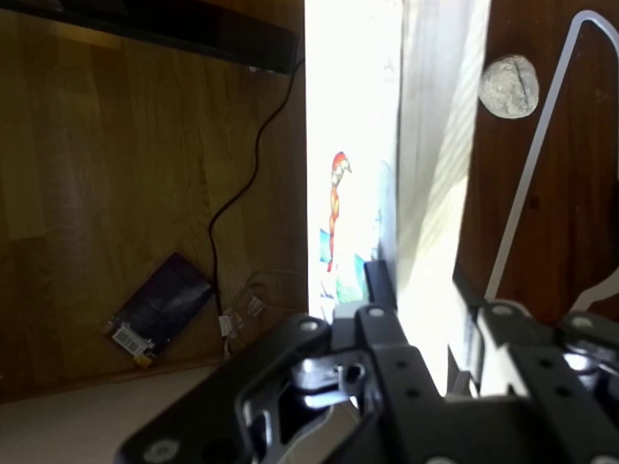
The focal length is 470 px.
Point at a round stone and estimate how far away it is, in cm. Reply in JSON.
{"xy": [511, 87], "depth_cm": 44.9}
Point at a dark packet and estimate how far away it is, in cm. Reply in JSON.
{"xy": [163, 309], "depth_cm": 88.4}
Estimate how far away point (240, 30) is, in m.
0.78
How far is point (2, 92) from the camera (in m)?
0.84
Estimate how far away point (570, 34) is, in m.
0.47
